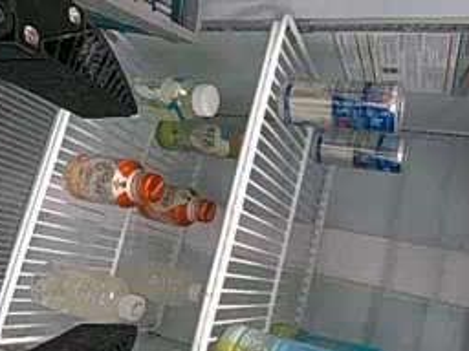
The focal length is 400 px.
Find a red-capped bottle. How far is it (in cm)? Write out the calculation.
Location: (107, 180)
Edges: (110, 203), (118, 159)
Apparent size = sqrt((118 - 110)^2 + (203 - 159)^2) = 45 px
Physical size ≈ 5.7 cm
Distance = focal length * physical size / apparent size = 400 * 5.7 / 45 = 50.7 cm
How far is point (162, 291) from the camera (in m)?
0.626
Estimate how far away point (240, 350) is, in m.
0.398
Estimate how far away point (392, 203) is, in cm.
69.6
